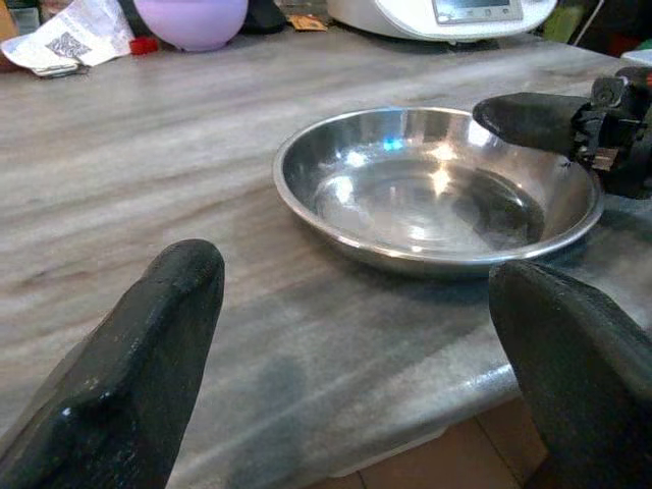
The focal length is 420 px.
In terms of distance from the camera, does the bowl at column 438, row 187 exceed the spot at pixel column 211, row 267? yes
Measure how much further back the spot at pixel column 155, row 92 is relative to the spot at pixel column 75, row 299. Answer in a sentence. The range offset of the spot at pixel column 155, row 92 beyond the spot at pixel column 75, row 299 is 0.219 meters.
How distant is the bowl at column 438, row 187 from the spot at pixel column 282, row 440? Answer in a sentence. The spot at pixel column 282, row 440 and the bowl at column 438, row 187 sit about 0.169 meters from each other.
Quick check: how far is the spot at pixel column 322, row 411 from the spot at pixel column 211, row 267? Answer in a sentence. A straight line from the spot at pixel column 322, row 411 to the spot at pixel column 211, row 267 would be 0.072 meters long.
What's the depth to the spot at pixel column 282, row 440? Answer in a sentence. In camera coordinates, the spot at pixel column 282, row 440 has a depth of 0.129 meters.
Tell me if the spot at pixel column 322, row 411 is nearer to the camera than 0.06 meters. no
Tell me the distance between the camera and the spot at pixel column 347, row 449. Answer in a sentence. Measured from the camera, the spot at pixel column 347, row 449 is 0.129 meters away.
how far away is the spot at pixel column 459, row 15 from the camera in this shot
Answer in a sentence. The spot at pixel column 459, row 15 appears at a camera distance of 0.487 meters.
